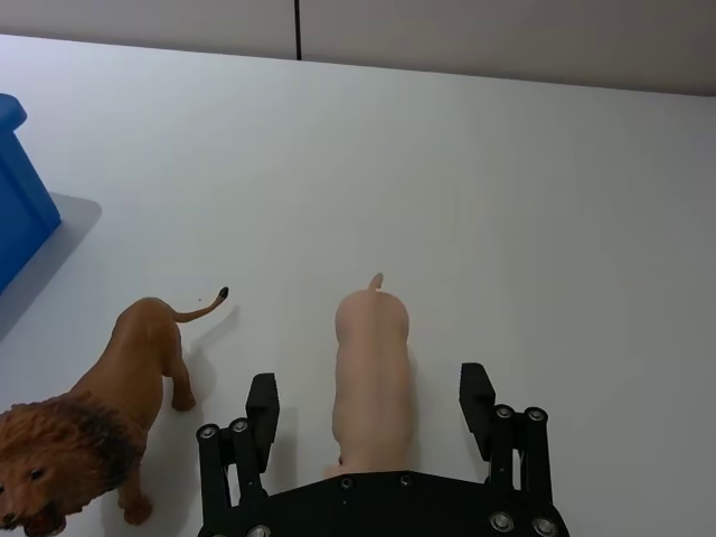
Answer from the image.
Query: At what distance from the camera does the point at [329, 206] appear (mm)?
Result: 285 mm
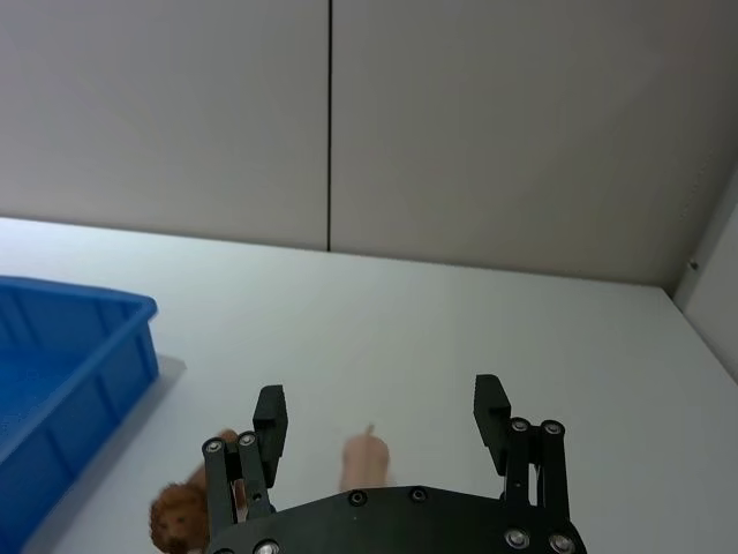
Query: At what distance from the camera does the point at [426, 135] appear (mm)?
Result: 511 mm
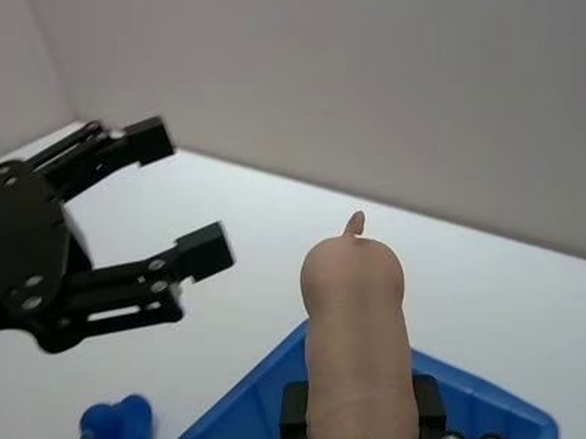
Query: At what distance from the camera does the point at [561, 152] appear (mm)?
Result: 489 mm
